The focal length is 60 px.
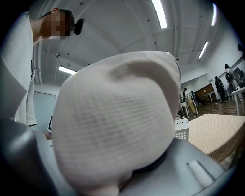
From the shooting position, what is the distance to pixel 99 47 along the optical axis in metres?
1.843

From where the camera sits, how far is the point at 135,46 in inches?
79.91

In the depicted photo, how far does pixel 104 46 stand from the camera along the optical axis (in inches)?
71.76

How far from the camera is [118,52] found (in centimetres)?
218.7

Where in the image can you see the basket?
[183, 128]

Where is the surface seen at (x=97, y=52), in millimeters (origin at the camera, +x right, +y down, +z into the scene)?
(-1109, -2029, 1976)

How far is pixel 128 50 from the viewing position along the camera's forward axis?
2.194 metres

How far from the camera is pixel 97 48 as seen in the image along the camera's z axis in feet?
6.051

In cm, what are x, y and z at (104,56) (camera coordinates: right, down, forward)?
(-80.8, -196.0, 224.3)

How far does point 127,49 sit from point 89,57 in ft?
5.897

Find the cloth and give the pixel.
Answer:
(118, 123)

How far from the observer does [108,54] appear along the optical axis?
2.229 meters

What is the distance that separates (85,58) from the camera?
209.6 cm
